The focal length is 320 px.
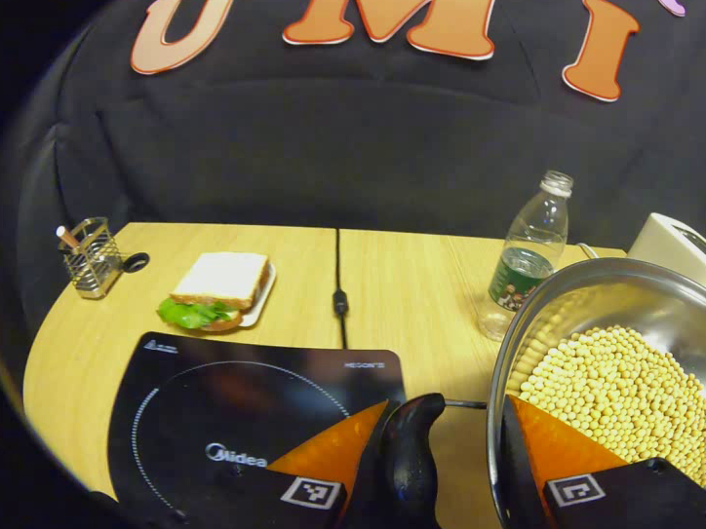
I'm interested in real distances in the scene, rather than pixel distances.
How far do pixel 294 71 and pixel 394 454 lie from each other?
534mm

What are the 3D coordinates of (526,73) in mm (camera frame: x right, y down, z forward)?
(260, -372, 369)

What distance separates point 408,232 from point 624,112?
1.824ft

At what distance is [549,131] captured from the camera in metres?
0.446

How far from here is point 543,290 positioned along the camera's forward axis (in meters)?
0.152

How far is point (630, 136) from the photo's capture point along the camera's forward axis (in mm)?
403

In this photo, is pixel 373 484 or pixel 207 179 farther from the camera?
pixel 207 179

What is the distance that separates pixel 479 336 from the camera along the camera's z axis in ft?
1.313

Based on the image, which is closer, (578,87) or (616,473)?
(616,473)

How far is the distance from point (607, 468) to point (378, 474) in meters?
0.076

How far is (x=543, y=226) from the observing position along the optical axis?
0.264 meters

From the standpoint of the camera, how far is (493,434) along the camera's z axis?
9.6 cm

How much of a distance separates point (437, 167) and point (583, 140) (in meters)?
0.312

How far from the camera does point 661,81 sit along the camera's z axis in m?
0.271

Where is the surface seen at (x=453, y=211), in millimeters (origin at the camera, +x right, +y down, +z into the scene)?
(204, -125, 609)

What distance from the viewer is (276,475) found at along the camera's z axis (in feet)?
0.234

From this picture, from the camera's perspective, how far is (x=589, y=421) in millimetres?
134

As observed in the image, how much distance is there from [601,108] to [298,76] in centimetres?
55.3

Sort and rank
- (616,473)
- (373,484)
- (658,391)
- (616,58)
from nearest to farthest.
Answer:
(616,473)
(373,484)
(658,391)
(616,58)

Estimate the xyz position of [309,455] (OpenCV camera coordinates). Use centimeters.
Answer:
(-2.1, 7.6, 9.2)

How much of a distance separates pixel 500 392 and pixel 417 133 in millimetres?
493

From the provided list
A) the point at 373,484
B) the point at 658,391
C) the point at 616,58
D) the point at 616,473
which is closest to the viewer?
the point at 616,473

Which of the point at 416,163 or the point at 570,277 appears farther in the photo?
the point at 416,163
